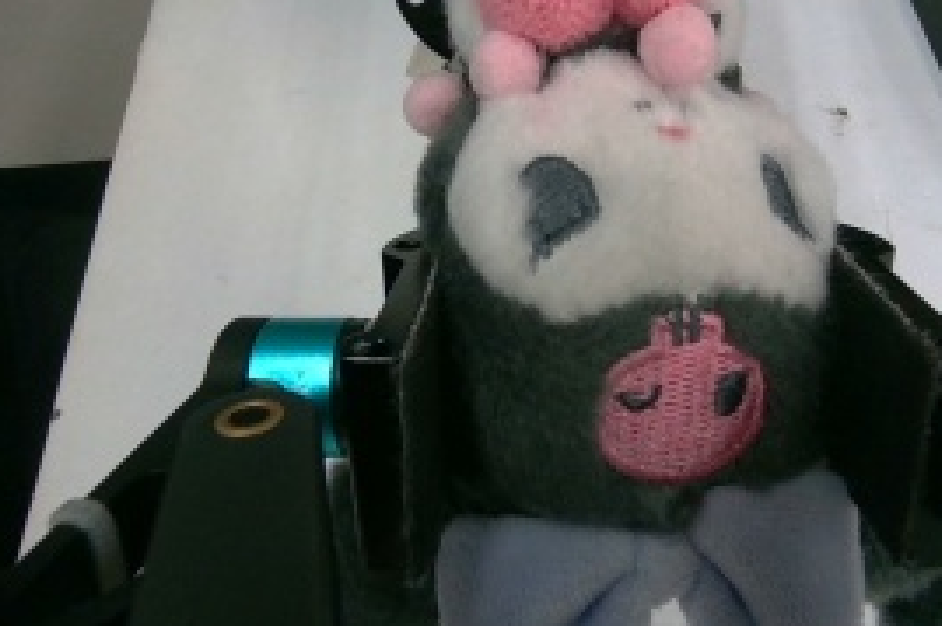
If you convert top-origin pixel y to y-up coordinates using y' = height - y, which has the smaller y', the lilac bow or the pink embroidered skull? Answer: The lilac bow.
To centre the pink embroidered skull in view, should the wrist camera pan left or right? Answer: Right.
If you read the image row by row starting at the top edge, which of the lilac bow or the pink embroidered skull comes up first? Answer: The pink embroidered skull.
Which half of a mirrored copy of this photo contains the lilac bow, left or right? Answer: Left.
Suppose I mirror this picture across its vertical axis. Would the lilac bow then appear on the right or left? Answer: Left.
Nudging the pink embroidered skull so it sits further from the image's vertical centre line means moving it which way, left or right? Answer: Right.
